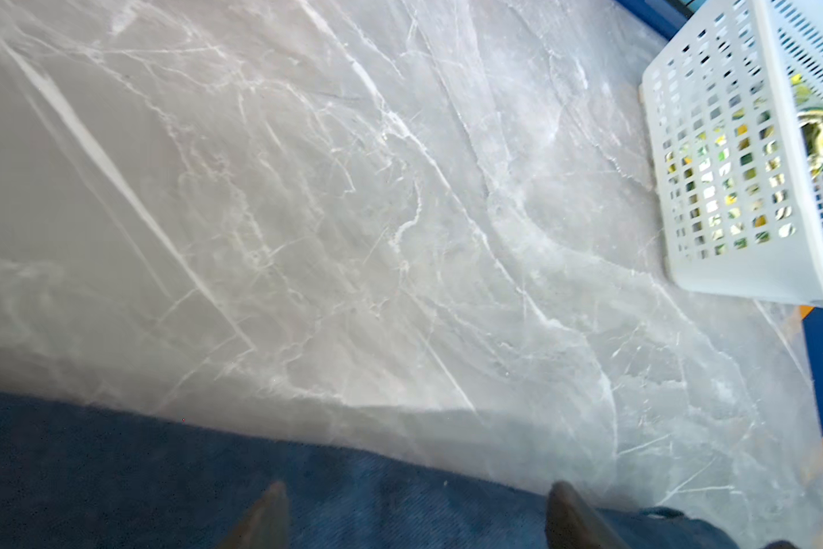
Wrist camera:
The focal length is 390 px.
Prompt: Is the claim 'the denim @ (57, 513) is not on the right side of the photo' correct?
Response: yes

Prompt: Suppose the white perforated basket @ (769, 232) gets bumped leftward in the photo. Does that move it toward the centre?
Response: yes

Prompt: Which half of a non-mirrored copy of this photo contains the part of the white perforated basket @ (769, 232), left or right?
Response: right

